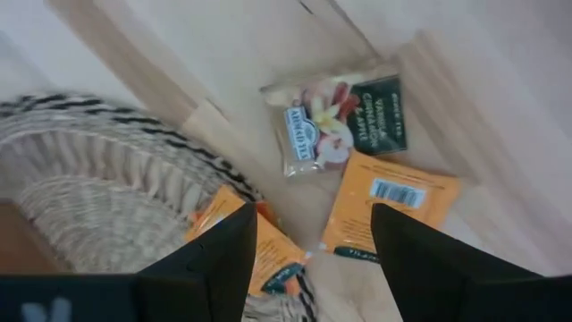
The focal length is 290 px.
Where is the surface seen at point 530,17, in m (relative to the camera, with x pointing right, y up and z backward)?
(0.113, 0.067, -0.133)

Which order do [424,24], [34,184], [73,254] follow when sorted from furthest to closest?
[73,254] > [34,184] > [424,24]

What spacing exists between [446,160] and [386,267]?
0.099m

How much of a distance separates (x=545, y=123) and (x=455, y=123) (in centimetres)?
4.2

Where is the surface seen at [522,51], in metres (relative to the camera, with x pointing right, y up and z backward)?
(0.114, 0.054, -0.138)

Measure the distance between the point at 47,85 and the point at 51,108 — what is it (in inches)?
0.65

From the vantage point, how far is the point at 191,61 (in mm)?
177

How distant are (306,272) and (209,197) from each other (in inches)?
3.56

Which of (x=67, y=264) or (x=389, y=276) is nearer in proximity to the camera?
(x=389, y=276)

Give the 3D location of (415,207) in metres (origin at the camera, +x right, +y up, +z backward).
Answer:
(0.077, -0.027, -0.173)

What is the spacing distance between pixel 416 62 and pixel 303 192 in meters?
0.101

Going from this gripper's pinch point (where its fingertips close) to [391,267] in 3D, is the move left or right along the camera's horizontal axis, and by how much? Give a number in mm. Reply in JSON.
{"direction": "right", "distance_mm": 22}

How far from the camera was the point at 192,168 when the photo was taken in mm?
201

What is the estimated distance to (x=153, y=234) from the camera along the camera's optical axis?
23.3cm

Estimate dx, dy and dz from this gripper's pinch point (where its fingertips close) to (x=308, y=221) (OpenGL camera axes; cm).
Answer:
(0.5, -2.2, -9.0)

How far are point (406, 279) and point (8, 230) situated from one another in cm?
31.8

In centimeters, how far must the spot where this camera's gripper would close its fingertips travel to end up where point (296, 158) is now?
7.4

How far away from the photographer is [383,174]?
169 millimetres

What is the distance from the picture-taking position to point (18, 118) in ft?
0.724

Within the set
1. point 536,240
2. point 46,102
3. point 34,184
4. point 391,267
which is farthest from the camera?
point 34,184

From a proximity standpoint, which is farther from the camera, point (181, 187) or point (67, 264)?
point (67, 264)

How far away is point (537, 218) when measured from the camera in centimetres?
16.5

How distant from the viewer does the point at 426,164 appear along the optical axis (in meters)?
0.168

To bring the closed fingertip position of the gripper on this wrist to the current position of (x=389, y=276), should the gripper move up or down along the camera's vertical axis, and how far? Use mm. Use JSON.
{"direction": "down", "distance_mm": 18}

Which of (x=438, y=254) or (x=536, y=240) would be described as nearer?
(x=438, y=254)

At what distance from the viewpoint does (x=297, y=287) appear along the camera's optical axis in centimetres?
21.1

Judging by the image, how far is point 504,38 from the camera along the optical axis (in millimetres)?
138
